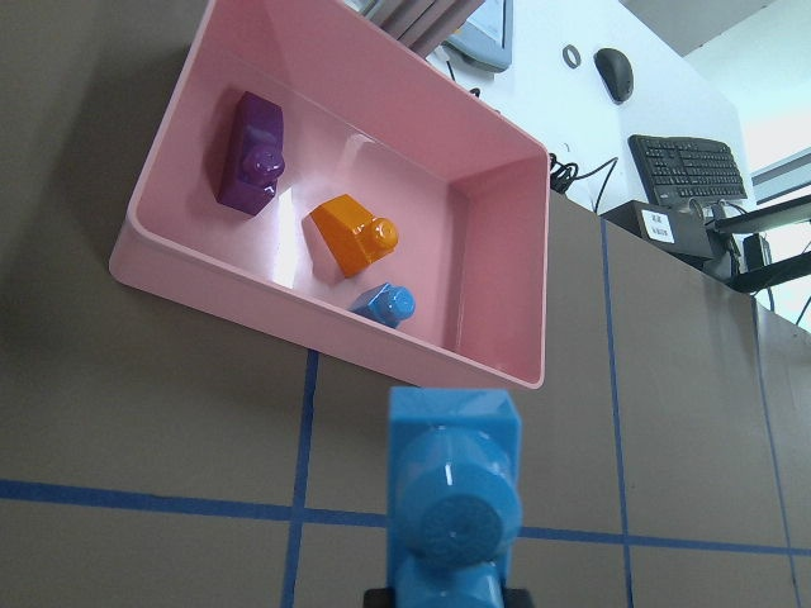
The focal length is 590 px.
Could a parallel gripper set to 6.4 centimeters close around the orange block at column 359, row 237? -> yes
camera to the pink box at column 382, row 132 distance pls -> 55.9 centimeters
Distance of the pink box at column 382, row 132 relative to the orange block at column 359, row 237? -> 14.1 centimeters
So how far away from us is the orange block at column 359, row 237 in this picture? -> 47.2 centimeters
